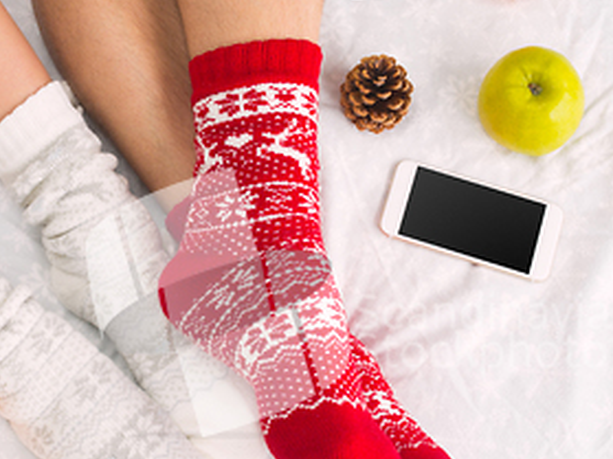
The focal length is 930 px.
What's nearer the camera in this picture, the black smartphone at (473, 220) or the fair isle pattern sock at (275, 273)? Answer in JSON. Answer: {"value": "fair isle pattern sock"}
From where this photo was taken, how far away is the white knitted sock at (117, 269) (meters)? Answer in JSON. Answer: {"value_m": 0.67}
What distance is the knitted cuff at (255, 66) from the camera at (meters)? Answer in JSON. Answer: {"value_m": 0.64}
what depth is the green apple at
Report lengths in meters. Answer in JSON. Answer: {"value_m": 0.72}
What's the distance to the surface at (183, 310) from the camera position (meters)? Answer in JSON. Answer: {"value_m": 0.66}
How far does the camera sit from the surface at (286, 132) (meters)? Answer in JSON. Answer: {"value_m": 0.65}
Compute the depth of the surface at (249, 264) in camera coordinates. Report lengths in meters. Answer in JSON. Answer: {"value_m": 0.65}
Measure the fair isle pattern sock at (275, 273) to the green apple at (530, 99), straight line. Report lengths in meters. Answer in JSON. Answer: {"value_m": 0.25}
